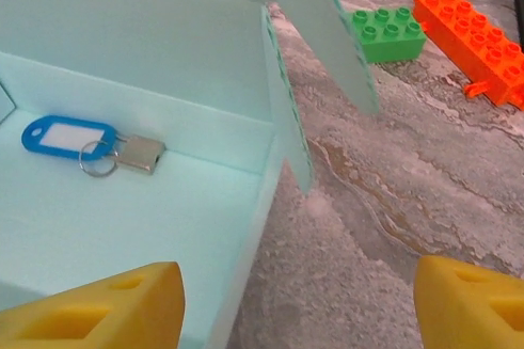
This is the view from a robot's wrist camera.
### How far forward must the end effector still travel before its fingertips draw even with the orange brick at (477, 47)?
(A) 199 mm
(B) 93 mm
A

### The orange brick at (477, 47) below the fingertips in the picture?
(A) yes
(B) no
B

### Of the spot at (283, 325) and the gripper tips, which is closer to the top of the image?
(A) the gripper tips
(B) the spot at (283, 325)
A

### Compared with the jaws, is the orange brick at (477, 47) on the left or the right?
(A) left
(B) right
B

